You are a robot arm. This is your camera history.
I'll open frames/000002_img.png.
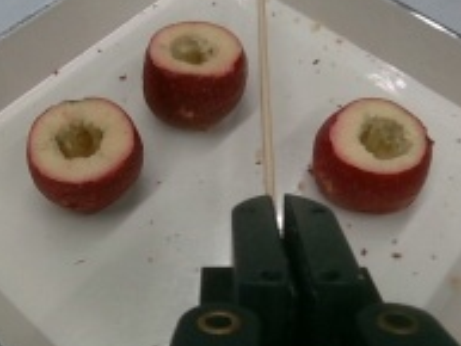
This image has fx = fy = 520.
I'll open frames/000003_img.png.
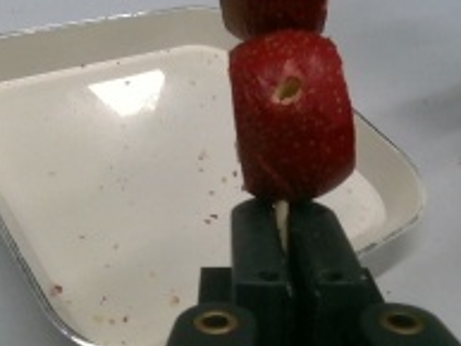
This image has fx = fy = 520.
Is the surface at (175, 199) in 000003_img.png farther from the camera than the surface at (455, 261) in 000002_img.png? yes
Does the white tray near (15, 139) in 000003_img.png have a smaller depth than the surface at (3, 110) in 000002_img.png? no
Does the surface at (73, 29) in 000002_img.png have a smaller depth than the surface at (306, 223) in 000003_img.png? no
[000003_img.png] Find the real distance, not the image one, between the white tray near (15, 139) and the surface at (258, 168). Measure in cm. 13.0
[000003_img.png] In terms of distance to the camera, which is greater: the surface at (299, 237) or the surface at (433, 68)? surface at (433, 68)
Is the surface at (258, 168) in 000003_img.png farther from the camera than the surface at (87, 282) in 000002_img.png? no
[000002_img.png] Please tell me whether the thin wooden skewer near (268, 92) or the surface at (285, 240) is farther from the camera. thin wooden skewer near (268, 92)
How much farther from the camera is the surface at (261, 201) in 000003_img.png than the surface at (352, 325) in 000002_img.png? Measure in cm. 3.1
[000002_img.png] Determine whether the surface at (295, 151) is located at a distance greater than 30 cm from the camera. no
